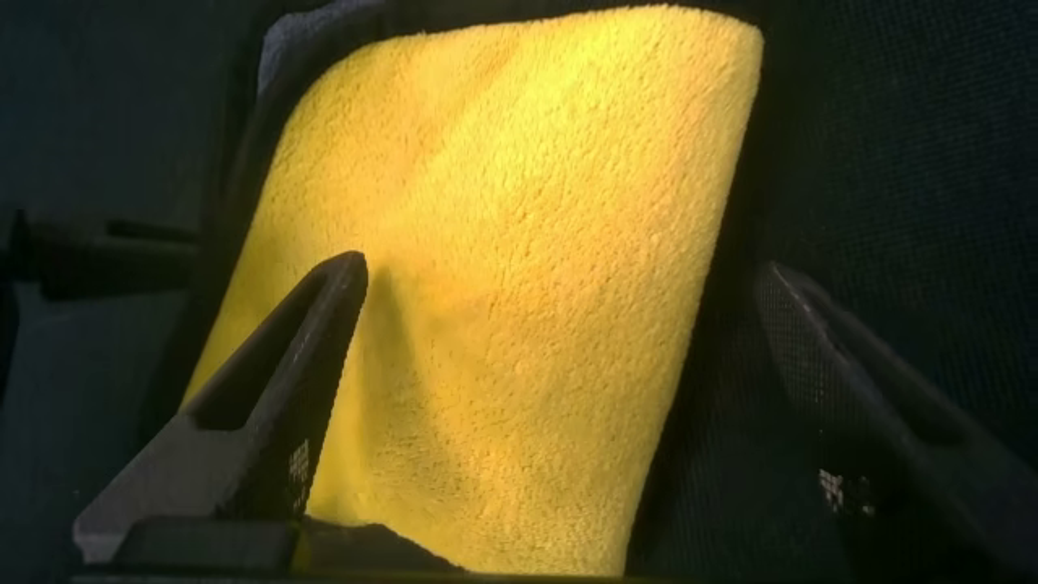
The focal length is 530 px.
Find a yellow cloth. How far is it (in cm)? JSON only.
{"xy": [506, 154], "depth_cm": 11.5}
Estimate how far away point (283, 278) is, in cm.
13.5
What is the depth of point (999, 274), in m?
0.124
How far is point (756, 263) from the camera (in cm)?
13.9
